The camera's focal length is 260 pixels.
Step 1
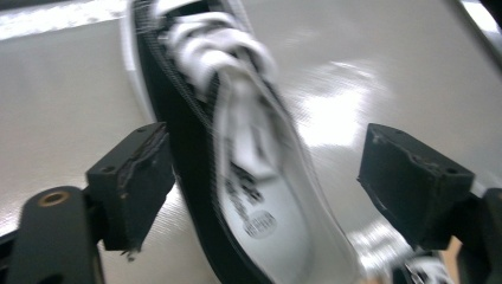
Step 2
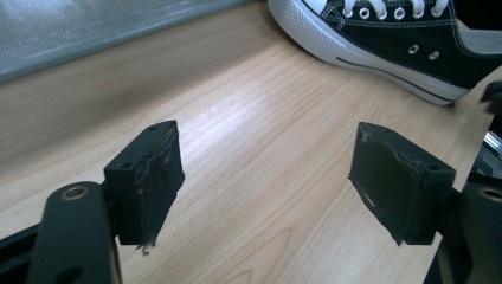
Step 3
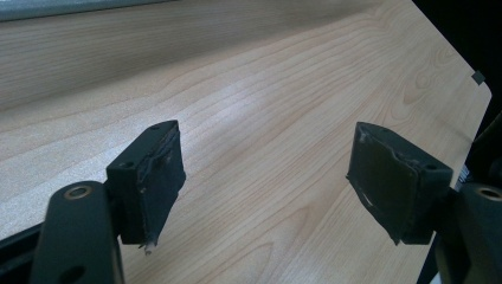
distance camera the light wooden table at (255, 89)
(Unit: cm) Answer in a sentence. The distance between the lens and the light wooden table at (255, 89) is 20.8 cm.
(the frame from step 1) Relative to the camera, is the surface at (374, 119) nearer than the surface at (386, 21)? Yes
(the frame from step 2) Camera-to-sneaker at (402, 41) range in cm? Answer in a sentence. The depth at the sneaker at (402, 41) is 24.9 cm.
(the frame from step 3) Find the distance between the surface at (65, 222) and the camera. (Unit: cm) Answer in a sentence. The surface at (65, 222) sits 6.0 cm from the camera.
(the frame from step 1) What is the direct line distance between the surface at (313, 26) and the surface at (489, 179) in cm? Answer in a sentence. The direct distance between the surface at (313, 26) and the surface at (489, 179) works out to 40.2 cm.
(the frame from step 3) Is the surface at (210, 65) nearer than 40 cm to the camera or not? Yes
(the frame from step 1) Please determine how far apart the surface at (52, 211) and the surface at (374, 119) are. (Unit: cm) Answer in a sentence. Taking depth into account, the surface at (52, 211) and the surface at (374, 119) are 45.3 cm apart.
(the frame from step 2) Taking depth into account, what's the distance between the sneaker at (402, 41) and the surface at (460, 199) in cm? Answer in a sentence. Measured in 3D, the distance from the sneaker at (402, 41) to the surface at (460, 199) is 23.4 cm.
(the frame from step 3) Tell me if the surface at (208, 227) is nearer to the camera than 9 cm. No
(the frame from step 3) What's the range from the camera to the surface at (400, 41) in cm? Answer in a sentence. The z-distance from the camera to the surface at (400, 41) is 38.4 cm.
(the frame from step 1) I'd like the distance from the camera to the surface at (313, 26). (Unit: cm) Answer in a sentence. Seen from the camera, the surface at (313, 26) lies at a depth of 47.0 cm.
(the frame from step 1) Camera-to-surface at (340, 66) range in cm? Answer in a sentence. The depth at the surface at (340, 66) is 45.3 cm.
